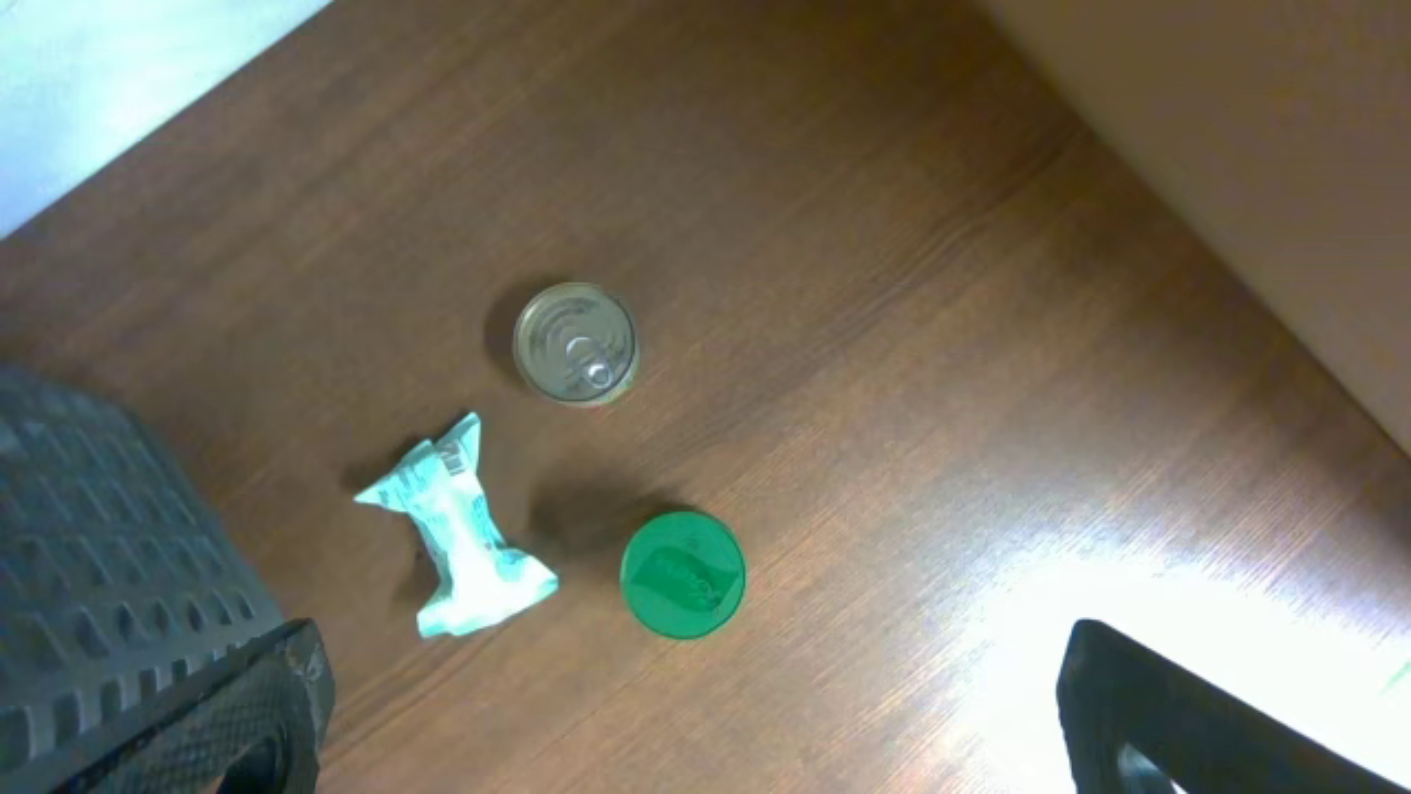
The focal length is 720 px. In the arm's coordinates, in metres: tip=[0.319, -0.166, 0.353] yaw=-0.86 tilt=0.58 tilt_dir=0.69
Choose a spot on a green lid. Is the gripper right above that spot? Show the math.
Green lid: at (684, 561)
Going straight down, the gripper lands at: (694, 545)
Offset right in the image ≈ -0.005 m
Offset up in the image ≈ -0.009 m
Image right, in the arm's axes = (cos(yaw), sin(yaw)) = (cos(-0.86), sin(-0.86)) = (0.652, -0.758)
Image up, in the arm's axes = (-sin(yaw), cos(yaw)) = (0.758, 0.652)
Move = offset right × image right + offset up × image up = -0.005 × (0.652, -0.758) + (-0.009) × (0.758, 0.652) = (-0.010, -0.002) m
Target = tip + move = (0.319, -0.166) + (-0.010, -0.002) = (0.309, -0.168) m
Length of the move = √((-0.010)² + (-0.002)²) = 0.010 m
Lined up (within 0.02 m)? 0.010 < 0.02, so yes
